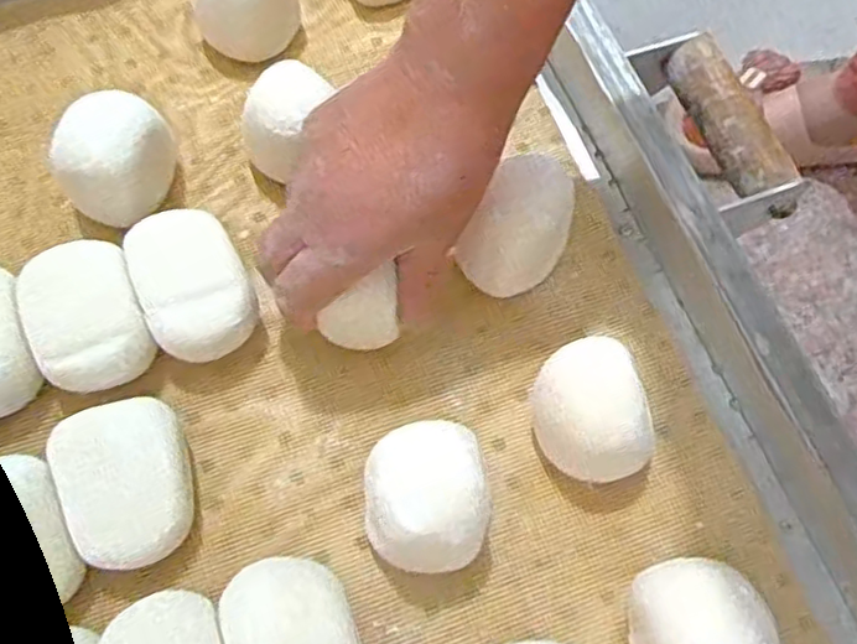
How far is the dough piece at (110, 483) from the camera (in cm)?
35.1
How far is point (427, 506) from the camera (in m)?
0.317
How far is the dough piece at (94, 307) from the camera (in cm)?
38.2
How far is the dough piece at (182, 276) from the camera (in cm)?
38.8
